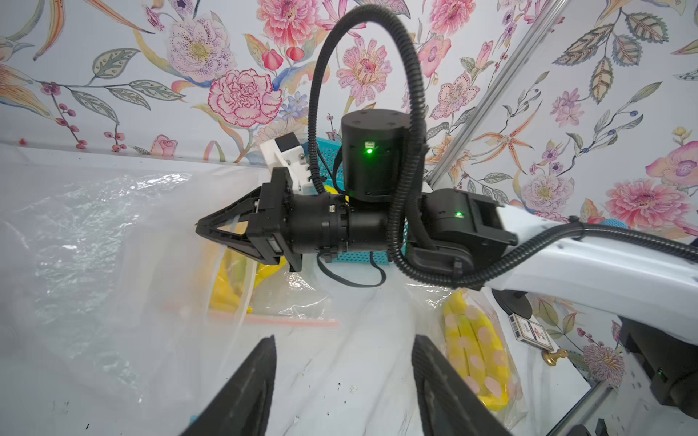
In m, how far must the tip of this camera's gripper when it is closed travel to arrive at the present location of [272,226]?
0.122

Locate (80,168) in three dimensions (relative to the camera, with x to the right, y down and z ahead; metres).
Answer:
(-0.498, -0.078, 0.458)

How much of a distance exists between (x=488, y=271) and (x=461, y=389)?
0.450 feet

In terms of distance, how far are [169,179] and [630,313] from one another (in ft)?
2.268

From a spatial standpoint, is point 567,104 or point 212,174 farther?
point 567,104

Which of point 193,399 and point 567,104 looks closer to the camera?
point 193,399

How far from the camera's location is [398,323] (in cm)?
49.3

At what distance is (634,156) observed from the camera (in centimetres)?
57.3

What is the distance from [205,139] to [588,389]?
3.450ft

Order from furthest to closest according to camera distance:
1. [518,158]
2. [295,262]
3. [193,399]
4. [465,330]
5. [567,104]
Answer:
[518,158] → [567,104] → [465,330] → [193,399] → [295,262]

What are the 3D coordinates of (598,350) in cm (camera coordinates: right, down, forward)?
(64.6, 33.1, 62.4)

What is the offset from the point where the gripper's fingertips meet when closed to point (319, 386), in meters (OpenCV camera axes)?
(-0.039, 0.194, 0.272)

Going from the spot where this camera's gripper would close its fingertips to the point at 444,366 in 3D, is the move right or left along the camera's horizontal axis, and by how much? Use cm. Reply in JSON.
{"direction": "right", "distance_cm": 3.1}

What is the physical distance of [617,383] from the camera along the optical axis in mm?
597

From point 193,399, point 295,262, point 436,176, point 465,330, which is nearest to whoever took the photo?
point 295,262

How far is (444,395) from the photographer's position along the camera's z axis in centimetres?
6.9

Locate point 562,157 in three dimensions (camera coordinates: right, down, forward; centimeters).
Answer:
(61.1, -14.5, 68.8)

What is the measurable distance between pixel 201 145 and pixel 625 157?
101.6cm

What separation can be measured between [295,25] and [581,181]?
31.49 inches

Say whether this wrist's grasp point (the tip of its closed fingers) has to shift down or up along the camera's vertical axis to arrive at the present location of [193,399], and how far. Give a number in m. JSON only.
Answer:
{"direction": "down", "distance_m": 0.168}

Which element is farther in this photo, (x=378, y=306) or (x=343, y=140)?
(x=378, y=306)

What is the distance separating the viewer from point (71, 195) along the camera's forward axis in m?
0.418

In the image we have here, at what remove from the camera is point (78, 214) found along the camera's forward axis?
0.401 m

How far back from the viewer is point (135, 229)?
42.0cm

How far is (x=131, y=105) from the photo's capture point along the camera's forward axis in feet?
1.596

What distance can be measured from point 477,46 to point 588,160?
417 mm

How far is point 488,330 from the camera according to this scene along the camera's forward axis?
1.444ft
